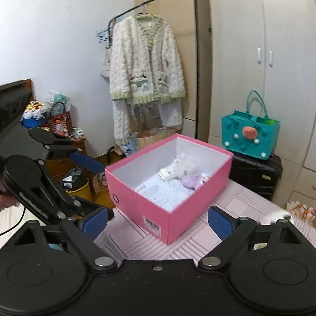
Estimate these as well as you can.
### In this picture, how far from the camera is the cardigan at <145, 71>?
110.2 centimetres.

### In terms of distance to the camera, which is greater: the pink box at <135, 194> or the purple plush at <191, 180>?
The purple plush.

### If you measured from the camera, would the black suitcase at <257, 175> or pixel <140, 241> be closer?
Pixel <140, 241>.

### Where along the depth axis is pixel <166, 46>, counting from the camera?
112.8 centimetres.

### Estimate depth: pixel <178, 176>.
52.9 centimetres.

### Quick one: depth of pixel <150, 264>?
5.2 centimetres.

